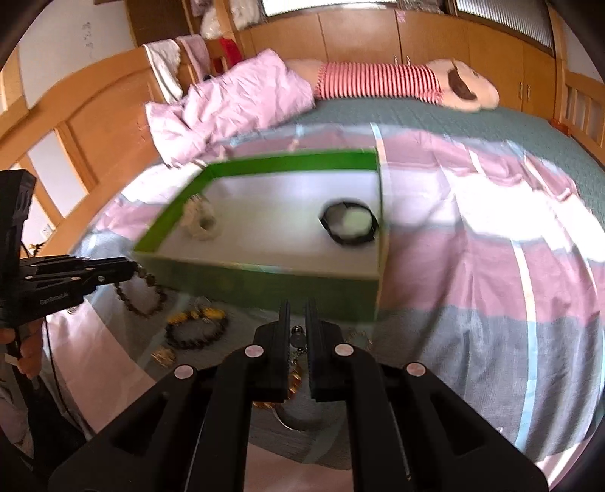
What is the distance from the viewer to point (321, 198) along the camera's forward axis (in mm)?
334

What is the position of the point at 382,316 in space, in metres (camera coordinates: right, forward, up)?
(0.077, 0.197, -0.064)

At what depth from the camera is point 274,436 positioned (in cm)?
14.1

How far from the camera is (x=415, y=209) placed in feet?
0.933

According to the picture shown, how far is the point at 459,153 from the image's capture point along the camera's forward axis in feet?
1.174

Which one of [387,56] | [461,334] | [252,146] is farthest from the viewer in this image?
[387,56]

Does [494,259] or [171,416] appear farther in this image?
[494,259]

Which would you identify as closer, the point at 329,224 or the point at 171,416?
the point at 171,416

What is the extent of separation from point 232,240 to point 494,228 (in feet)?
1.197

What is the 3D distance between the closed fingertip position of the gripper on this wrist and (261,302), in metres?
0.095

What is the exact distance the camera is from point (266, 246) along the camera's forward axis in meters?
0.292

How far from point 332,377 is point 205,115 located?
2.542 feet

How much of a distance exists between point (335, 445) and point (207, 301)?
0.199 m

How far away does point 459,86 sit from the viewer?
0.561 meters

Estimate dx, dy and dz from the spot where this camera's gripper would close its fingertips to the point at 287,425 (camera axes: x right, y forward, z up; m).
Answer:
(-0.009, 0.018, -0.107)

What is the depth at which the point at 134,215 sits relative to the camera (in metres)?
0.450

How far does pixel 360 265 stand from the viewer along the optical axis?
0.241 m

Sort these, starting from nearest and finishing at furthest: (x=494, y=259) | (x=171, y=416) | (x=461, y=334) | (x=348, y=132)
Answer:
(x=171, y=416), (x=461, y=334), (x=494, y=259), (x=348, y=132)

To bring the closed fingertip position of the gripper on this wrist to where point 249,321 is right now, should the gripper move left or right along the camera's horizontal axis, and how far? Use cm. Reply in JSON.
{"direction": "left", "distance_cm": 5.0}

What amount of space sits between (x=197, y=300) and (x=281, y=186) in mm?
208

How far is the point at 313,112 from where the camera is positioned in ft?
2.346

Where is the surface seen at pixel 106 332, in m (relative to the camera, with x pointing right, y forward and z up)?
(-0.276, 0.234, -0.124)

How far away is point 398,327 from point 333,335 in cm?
12.9

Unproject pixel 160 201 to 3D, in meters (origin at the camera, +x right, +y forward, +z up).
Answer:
(-0.317, 0.463, 0.104)

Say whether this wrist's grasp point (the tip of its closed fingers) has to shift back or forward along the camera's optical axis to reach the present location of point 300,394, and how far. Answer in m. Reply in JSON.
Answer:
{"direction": "forward", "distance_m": 0.035}

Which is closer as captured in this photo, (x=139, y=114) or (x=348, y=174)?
(x=348, y=174)

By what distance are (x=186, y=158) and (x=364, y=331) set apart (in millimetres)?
625
